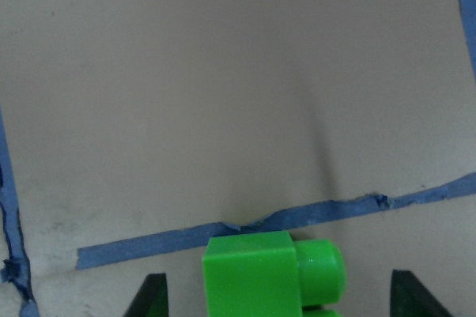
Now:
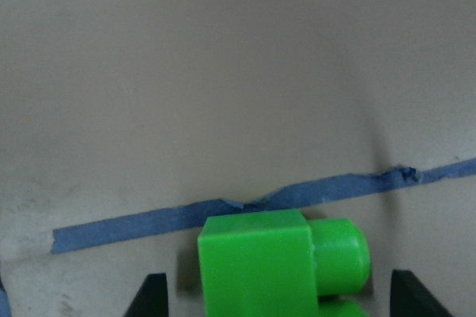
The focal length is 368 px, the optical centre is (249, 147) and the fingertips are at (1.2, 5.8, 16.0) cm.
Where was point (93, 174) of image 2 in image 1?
[112, 201]
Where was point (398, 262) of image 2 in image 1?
[372, 276]
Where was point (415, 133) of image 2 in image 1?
[387, 165]
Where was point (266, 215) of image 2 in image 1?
[260, 236]
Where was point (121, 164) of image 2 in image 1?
[135, 193]
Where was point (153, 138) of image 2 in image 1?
[163, 171]
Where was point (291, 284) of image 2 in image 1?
[279, 296]
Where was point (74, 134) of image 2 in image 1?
[96, 167]
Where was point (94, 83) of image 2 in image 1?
[112, 124]
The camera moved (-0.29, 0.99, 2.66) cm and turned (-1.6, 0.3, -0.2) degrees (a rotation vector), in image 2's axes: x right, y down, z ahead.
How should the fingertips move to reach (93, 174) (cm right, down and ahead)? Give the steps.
Same point in image 1: (112, 201)
Lens distortion: small
With the camera's turn undone = (112, 201) rotated by (1.6, -0.3, 0.2) degrees = (110, 190)
Disparity in x = 110 - 93 = 17 px
Pixels from centre = 110 - 249 = -139 px
Depth = (focal length * move right - pixels from centre * move ahead) / disparity = (368 * (-0.29) - (-139) * 2.66) / 17 = (-106.72 - (-369.74)) / 17 = 263.02 / 17 = 15.5 cm
Right of the camera = (x - centre x) * depth / focal length = (93 - 249) * 15.5 / 368 = -6.6 cm
Down from the camera = (y - centre y) * depth / focal length = (174 - 147) * 15.5 / 368 = 1.1 cm
Offset = (right, down, depth) - fingertips = (-6.6, 1.1, 15.5) - (1.2, 5.8, 16.0) = (-7.8, -4.7, -0.5) cm
Is that point where the fingertips would close? no
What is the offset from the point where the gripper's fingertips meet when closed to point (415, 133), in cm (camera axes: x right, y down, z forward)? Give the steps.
Same point in image 1: (387, 165)
Lens distortion: small
With the camera's turn undone = (387, 165) rotated by (1.6, -0.3, 0.2) degrees = (385, 155)
Disparity in x = 385 - 415 = -30 px
Pixels from centre = 385 - 249 = 136 px
Depth = (focal length * move right - pixels from centre * move ahead) / disparity = (368 * (-0.29) - 136 * 2.66) / (-30) = (-106.72 - 361.76) / (-30) = -468.48 / (-30) = 15.6 cm
Right of the camera = (x - centre x) * depth / focal length = (415 - 249) * 15.6 / 368 = 7.0 cm
Down from the camera = (y - centre y) * depth / focal length = (133 - 147) * 15.6 / 368 = -0.6 cm
Offset = (right, down, depth) - fingertips = (7.0, -0.6, 15.6) - (1.2, 5.8, 16.0) = (5.8, -6.4, -0.4) cm
Is that point where the fingertips would close? no
